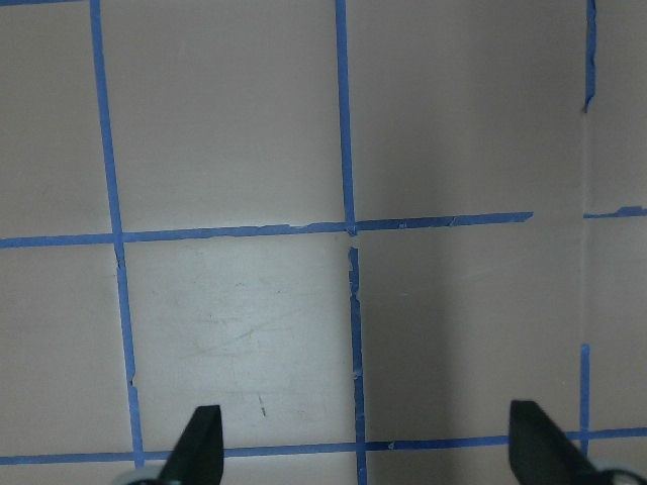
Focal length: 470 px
**Question:** Now determine: the point at (216, 441) or the point at (213, 244), which is farther from the camera?
**Answer:** the point at (213, 244)

**Question:** Report the depth value at the point at (347, 301).
**Answer:** 486 mm

**Question:** Work out how far the point at (581, 275) is from the camera's viewpoint.
**Answer:** 483 mm

**Question:** the depth at the point at (63, 61)?
**Answer:** 457 mm

**Question:** Estimate how far the point at (347, 301) lies from the point at (213, 244) in the physical scene.
**Answer:** 150 mm

